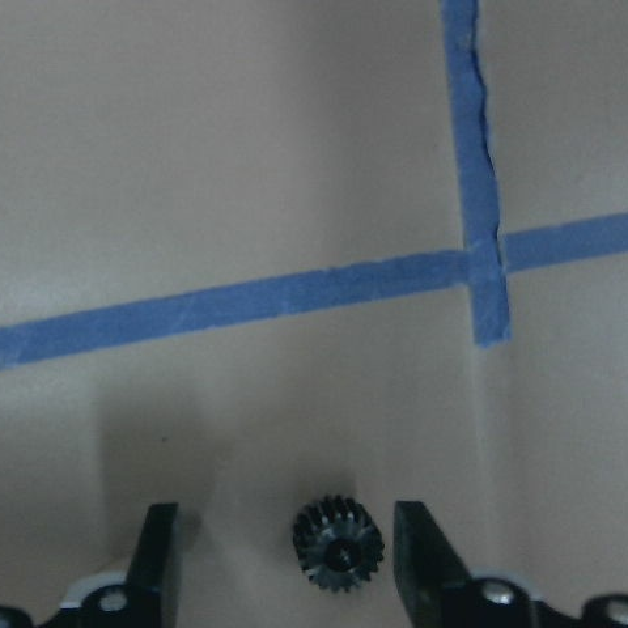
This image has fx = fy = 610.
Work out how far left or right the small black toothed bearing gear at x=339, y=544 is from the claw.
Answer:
Right: 1.3 cm
